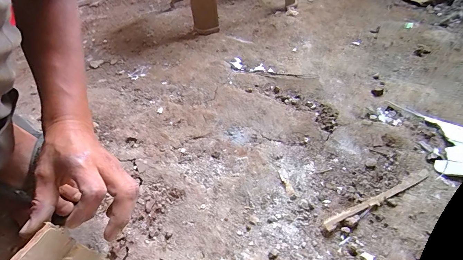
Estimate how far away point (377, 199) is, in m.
0.373
